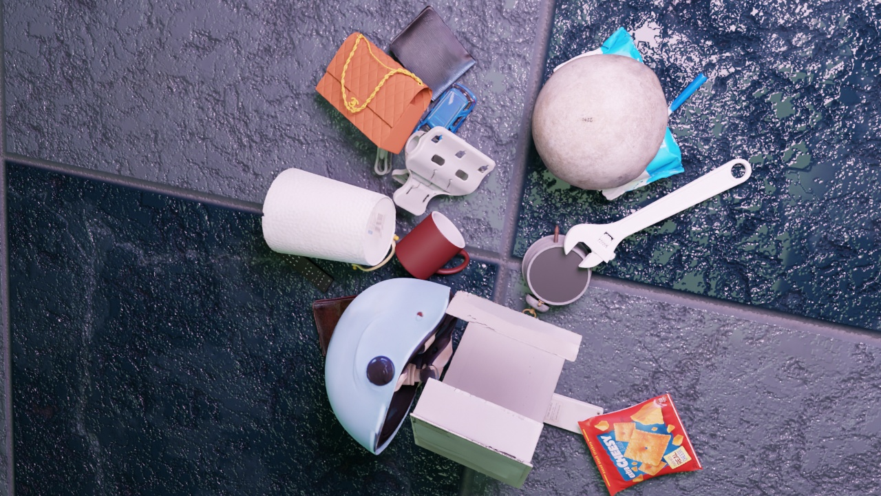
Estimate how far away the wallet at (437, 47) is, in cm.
94.0
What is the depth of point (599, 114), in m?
0.77
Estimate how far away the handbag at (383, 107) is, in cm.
92.9
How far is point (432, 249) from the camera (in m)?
0.95
